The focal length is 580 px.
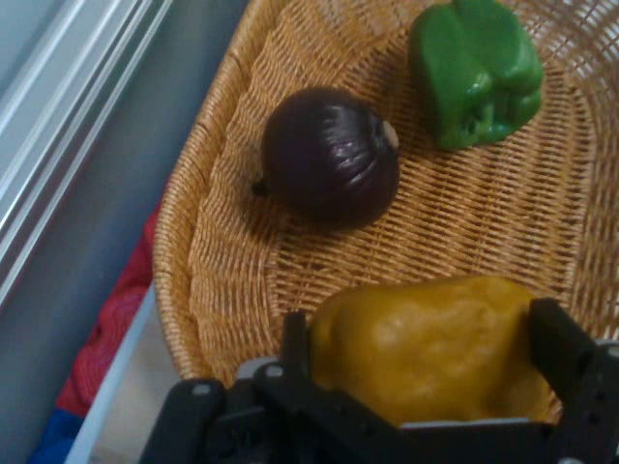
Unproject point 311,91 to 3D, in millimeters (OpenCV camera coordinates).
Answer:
(1, -72, 302)

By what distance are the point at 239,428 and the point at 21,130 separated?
1.024 ft

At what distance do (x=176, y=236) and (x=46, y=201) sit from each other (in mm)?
139

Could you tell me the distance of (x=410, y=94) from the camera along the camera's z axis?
0.38 metres

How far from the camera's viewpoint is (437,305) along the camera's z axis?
17.0 cm

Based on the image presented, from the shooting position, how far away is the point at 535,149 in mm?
365

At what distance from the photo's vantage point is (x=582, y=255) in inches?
13.27

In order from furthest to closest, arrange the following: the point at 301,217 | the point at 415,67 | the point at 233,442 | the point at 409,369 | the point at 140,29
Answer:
the point at 140,29, the point at 415,67, the point at 301,217, the point at 409,369, the point at 233,442

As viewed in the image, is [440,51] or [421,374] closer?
[421,374]

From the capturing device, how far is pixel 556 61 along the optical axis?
0.39 m

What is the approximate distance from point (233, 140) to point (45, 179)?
131mm

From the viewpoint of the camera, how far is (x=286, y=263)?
336mm

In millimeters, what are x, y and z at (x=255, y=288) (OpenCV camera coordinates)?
(-30, 32, 324)

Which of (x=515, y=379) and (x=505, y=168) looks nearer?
(x=515, y=379)

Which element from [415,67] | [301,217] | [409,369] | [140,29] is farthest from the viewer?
[140,29]

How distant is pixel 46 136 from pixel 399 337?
0.30 m

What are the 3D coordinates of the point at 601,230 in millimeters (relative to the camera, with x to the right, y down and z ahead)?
(168, 0, 342)

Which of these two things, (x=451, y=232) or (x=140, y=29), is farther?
(x=140, y=29)

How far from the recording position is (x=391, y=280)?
1.098 ft

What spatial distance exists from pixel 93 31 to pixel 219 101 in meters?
0.14

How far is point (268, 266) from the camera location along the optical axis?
1.094 ft

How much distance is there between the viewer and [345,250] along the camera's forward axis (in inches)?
13.42

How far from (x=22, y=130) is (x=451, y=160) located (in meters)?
0.27
